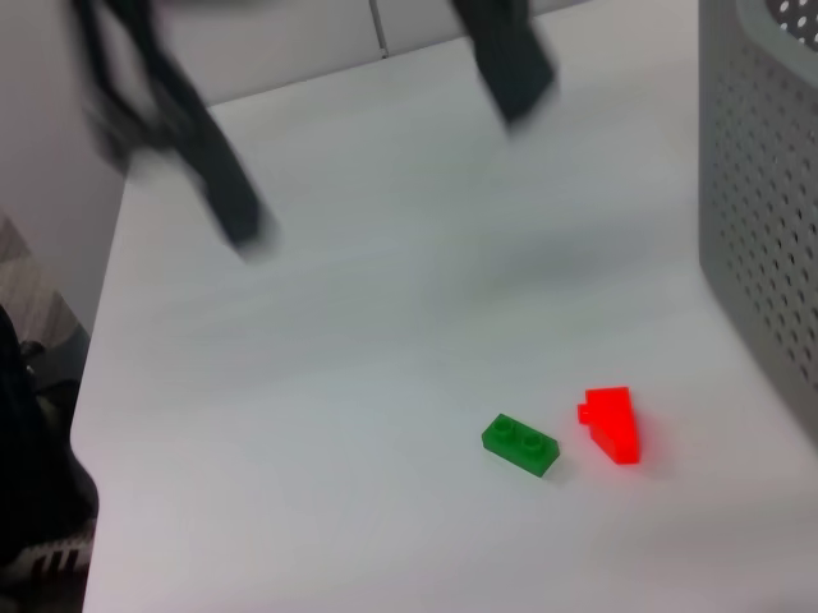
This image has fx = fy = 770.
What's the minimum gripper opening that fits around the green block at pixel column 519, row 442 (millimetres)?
It's about 18 millimetres across.
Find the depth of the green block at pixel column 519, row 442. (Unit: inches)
About 13.4 inches.
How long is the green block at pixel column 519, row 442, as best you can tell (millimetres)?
around 33 millimetres
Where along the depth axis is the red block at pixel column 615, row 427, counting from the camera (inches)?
The camera is 13.0 inches from the red block at pixel column 615, row 427.
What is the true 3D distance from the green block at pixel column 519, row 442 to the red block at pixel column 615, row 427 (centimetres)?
It's about 4.1 centimetres.
